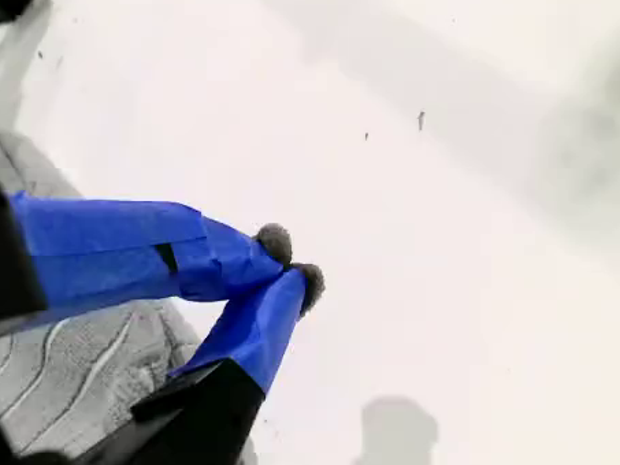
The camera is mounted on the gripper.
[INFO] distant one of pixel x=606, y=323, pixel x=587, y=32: Pixel x=587, y=32
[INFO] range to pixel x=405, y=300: 18.7 cm
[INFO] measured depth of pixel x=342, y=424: 18.0 cm
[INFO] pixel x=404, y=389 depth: 17.4 cm
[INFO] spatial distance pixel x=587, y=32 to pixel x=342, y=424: 14.0 cm
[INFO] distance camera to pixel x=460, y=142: 20.0 cm
